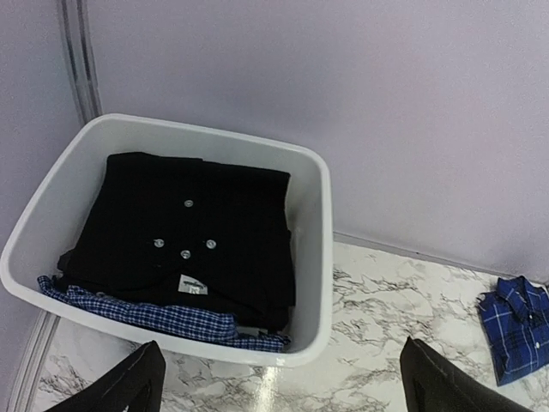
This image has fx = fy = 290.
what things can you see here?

a white bin, a black garment, blue checked fabric in the bin, a blue plaid shirt on the right and two dark gripper fingers.

Is the surface at (246, 307) farther from the camera than the black shirt at (189, 224), or is it the other way around?

The black shirt at (189, 224).

So how far away from us is the point at (163, 318) in this picture (inches)?

Approx. 8.9 inches.

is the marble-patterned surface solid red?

no, it's white with grey veins

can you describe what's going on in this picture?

a white bin sits on a marble-patterned surface with folded dark clothing and some blue checked fabric inside. another blue plaid garment lies off to the right, and plain pale walls stand behind. two dark gripper fingers poke in at the bottom edge.

nearer the camera? the surface at (409, 279) or the white bin at (312, 283)

The white bin at (312, 283).

How distant is the surface at (434, 199) from the white bin at (312, 283) (inches)?

Approx. 11.0 inches.

